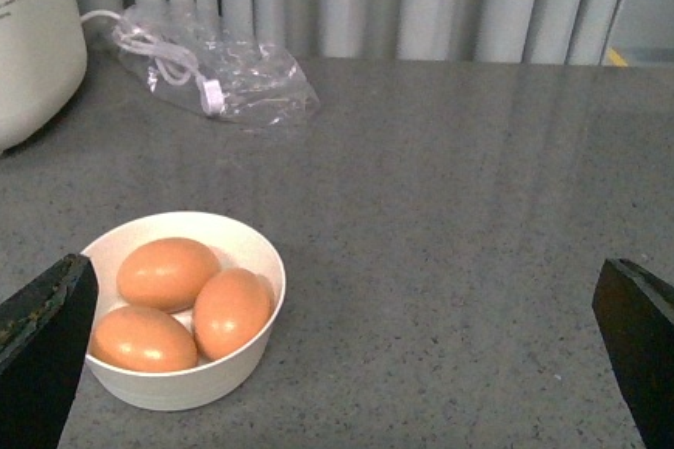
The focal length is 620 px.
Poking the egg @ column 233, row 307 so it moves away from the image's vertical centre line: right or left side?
right
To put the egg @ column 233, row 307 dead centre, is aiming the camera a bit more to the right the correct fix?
no
